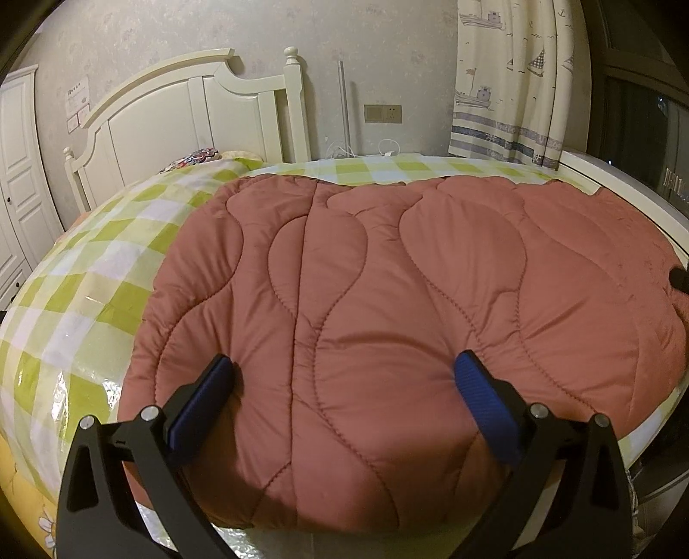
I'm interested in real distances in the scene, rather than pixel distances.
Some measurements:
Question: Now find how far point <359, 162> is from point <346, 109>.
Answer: ~0.762 m.

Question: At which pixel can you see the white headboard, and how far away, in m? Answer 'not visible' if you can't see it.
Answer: <189, 112>, 0.884 m

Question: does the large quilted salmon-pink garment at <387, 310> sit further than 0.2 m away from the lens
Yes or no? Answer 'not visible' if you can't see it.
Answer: No.

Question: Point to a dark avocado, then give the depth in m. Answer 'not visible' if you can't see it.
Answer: not visible

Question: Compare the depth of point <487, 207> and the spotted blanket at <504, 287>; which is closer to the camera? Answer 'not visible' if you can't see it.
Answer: not visible

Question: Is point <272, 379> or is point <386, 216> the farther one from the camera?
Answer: Point <386, 216>.

